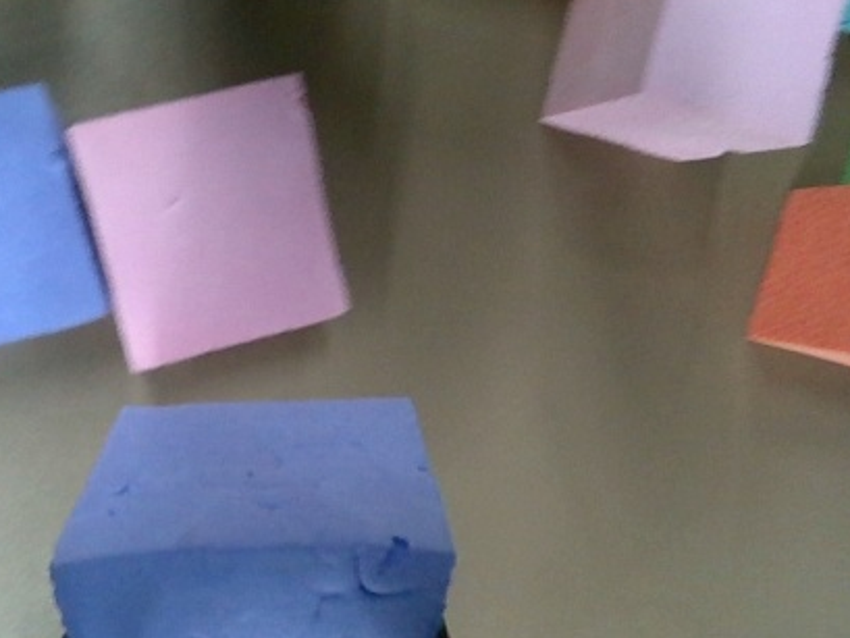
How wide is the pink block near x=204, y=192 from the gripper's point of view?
Approximately 5.9 centimeters
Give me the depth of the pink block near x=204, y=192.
Approximately 20.4 centimeters
